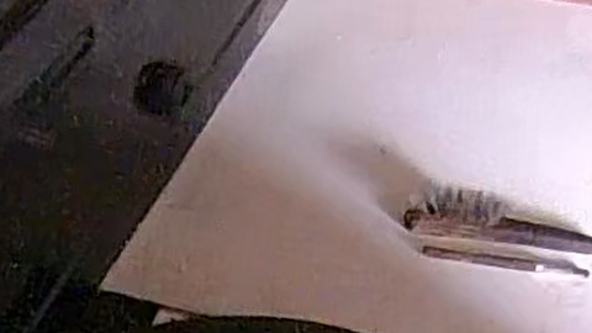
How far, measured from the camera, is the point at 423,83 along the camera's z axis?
3.510 ft

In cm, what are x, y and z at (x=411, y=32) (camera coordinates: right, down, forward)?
(15.3, -17.8, 114.7)

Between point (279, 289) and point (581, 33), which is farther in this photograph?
point (581, 33)

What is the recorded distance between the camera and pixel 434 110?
1029 mm

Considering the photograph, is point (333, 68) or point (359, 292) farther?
point (333, 68)

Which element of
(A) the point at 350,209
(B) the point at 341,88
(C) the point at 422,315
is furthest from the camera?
(B) the point at 341,88

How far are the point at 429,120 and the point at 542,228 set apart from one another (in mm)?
206

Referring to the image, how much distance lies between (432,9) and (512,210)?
38.9 cm

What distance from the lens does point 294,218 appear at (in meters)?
0.902

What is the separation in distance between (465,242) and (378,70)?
0.295 m

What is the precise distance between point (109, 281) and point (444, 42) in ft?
1.735

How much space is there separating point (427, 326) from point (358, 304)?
70 mm

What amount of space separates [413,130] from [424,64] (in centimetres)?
12.6

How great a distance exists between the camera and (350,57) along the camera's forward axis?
1111 mm

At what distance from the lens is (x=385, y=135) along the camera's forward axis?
39.77 inches

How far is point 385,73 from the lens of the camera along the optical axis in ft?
3.546

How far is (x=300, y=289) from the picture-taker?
85.0cm

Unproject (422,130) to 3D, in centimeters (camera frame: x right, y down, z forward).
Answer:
(14.7, -4.2, 100.6)

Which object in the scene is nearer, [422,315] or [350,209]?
[422,315]

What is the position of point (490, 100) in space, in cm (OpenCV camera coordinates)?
(23.5, -8.0, 104.2)

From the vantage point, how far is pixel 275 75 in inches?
42.79

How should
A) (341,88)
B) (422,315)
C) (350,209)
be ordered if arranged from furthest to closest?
1. (341,88)
2. (350,209)
3. (422,315)

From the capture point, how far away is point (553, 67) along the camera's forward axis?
1.076 meters
